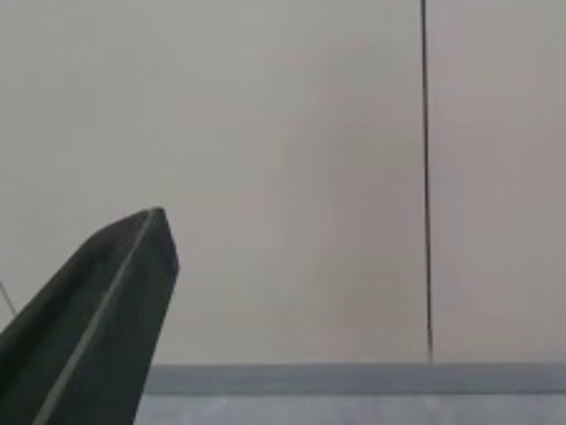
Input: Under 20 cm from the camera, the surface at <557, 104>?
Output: No.
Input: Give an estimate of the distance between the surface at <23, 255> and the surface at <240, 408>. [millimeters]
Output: 320 mm.
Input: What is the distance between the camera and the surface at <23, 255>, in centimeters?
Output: 78.5 cm.
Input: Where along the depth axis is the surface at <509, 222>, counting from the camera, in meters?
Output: 0.700 m.
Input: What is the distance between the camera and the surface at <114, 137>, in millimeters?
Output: 685 mm.
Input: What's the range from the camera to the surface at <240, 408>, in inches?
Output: 38.1 in.
